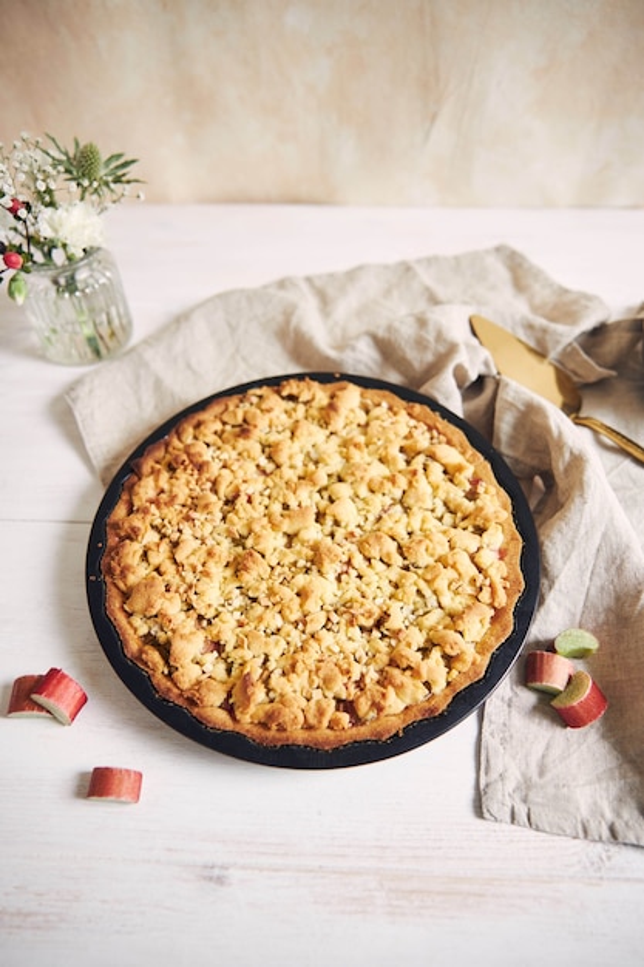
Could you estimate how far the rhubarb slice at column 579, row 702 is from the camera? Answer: 67.6 centimetres.
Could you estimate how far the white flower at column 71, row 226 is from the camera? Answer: 78.1 centimetres.
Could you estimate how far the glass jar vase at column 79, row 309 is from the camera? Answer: 85.5 centimetres.
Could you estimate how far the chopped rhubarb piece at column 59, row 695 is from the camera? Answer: 68.1 centimetres.
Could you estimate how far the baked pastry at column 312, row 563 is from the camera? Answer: 72.3 centimetres.
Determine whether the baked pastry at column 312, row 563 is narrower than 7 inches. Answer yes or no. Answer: No.
